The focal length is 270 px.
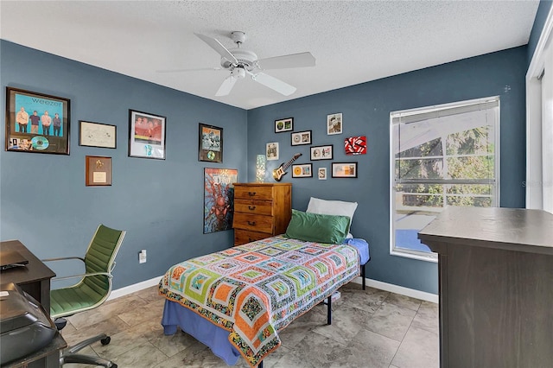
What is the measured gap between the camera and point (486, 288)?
2.02ft

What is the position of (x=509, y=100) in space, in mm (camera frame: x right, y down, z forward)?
(2231, -799, 2553)

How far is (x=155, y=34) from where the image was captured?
2.26 metres

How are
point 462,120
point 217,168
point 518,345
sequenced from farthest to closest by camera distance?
point 217,168
point 462,120
point 518,345

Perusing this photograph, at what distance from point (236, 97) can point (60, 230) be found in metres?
2.71

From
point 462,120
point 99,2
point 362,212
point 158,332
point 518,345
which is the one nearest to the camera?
point 518,345

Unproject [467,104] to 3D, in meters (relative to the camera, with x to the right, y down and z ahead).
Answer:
(2.01, -0.84, 2.81)

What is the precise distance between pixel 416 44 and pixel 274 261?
93.9 inches

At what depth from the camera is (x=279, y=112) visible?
4.32 m

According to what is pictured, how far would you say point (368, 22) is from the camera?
6.91 feet

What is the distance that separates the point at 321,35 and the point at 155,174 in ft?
8.38

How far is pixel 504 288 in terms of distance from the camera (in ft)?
1.96

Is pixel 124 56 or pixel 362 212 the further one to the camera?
pixel 362 212

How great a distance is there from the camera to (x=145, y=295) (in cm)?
314

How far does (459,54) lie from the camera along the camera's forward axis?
8.78 ft

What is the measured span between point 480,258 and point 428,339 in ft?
7.08

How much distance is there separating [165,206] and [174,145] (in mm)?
845

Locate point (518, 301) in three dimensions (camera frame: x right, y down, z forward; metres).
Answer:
(0.53, 0.26, 0.59)

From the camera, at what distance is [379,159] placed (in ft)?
11.0

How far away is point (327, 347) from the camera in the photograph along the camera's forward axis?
215 centimetres

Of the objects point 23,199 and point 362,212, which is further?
point 362,212

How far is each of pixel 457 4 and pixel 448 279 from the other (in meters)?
2.14

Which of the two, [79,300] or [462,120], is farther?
[462,120]
